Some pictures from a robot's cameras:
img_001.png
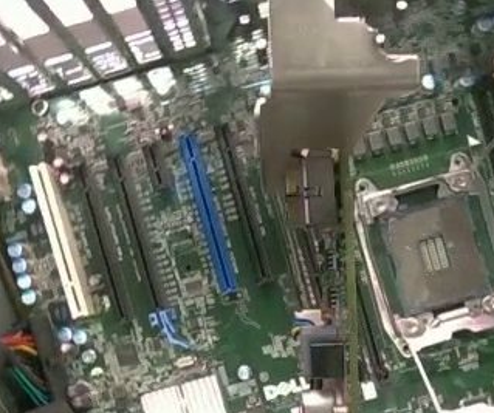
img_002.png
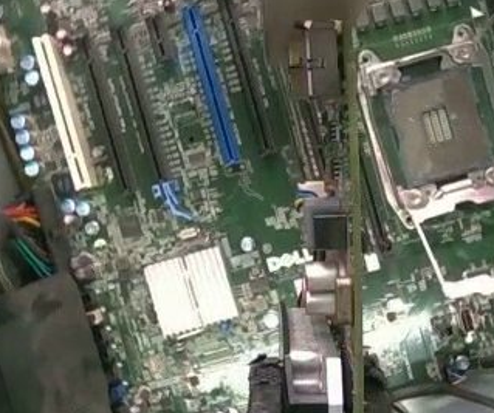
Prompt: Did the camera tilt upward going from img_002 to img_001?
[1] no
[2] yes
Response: [2]

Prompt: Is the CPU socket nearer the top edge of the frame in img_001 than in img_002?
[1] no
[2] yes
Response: [1]

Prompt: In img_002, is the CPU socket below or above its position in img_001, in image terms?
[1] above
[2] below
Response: [1]

